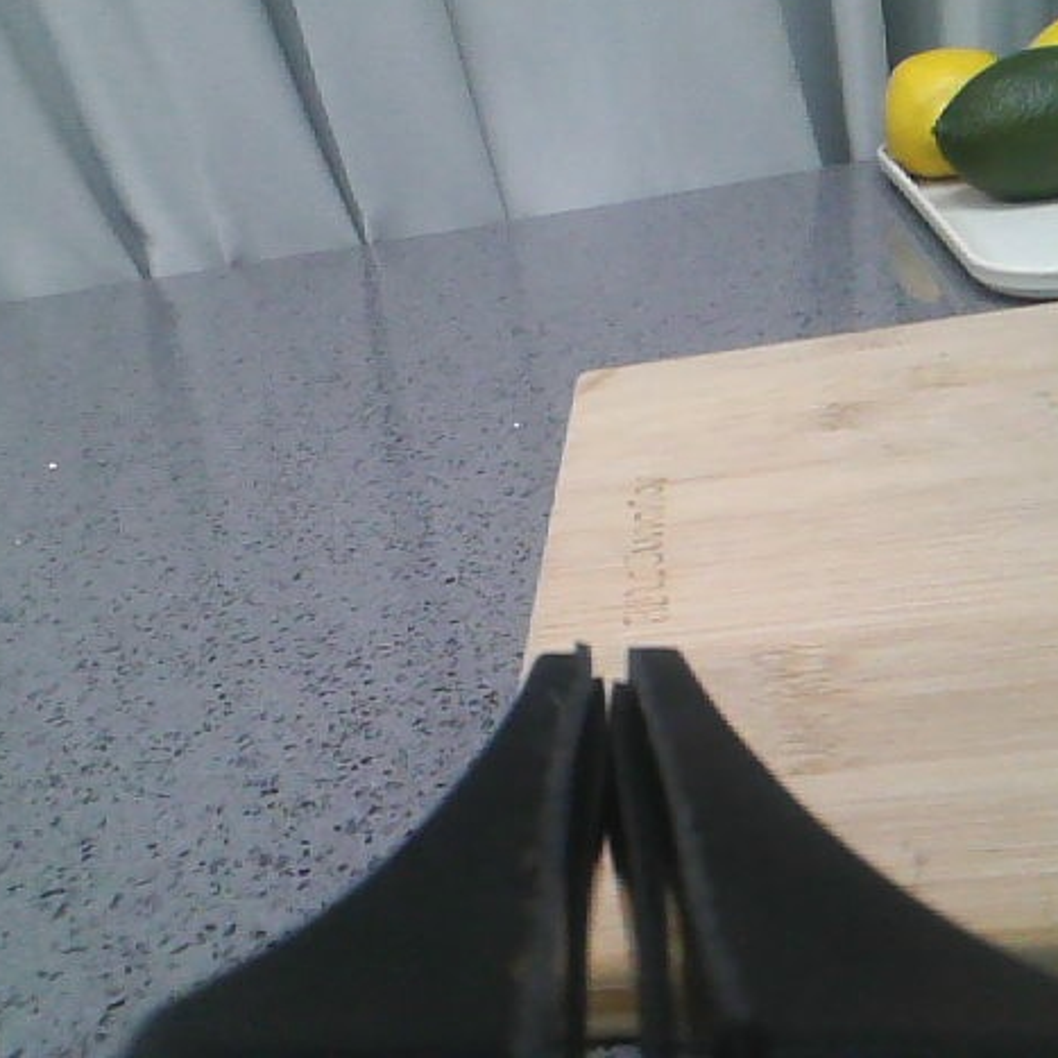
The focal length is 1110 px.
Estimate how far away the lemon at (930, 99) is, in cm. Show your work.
Real span ≈ 6.0 cm
Edges: (907, 169), (948, 49)
Span in the image = sqrt((948 - 907)^2 + (169 - 49)^2) = 127 px
Distance from the camera = focal length * real span / span in the image = 1110 * 6.0 / 127 = 52.4 cm
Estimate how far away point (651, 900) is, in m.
0.094
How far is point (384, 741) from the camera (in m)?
0.243
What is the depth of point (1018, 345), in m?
0.334
